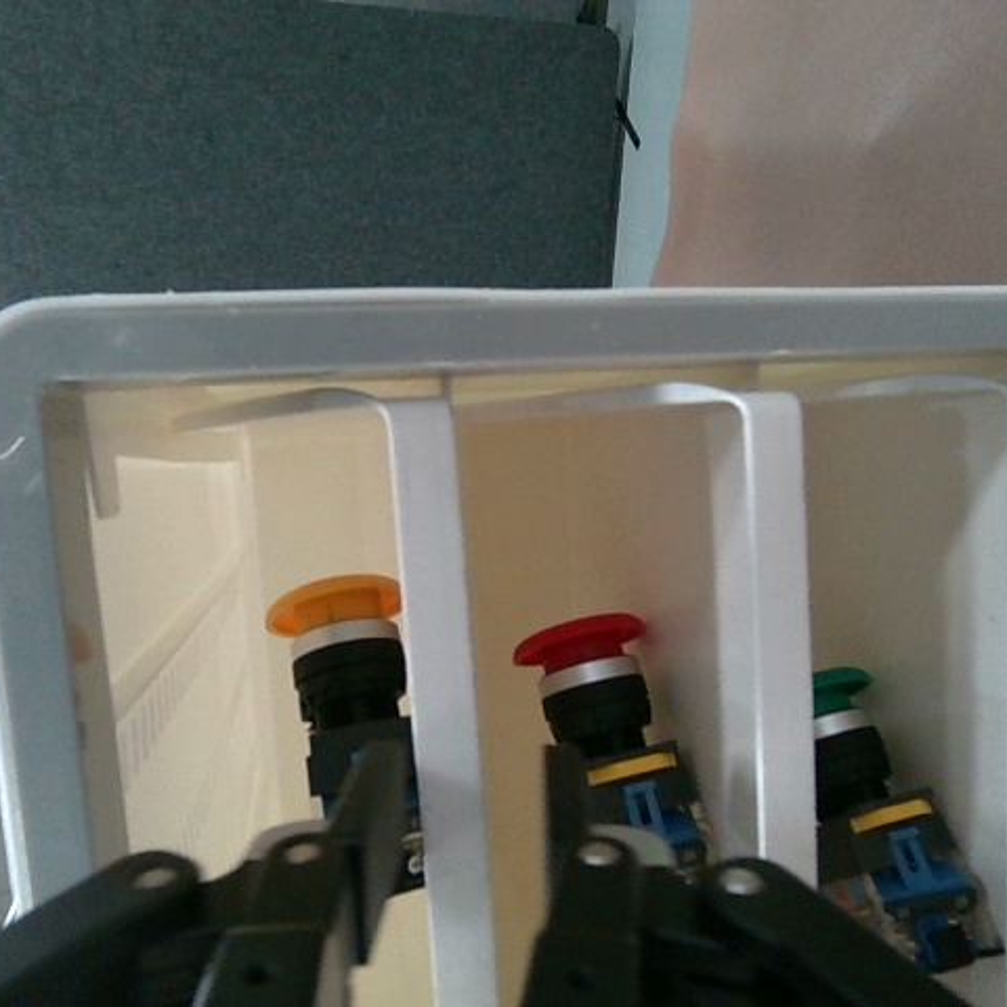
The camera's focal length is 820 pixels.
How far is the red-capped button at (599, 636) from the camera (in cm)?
22.5
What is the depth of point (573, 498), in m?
0.27
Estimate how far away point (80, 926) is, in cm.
10.0
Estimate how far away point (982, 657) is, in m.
0.20
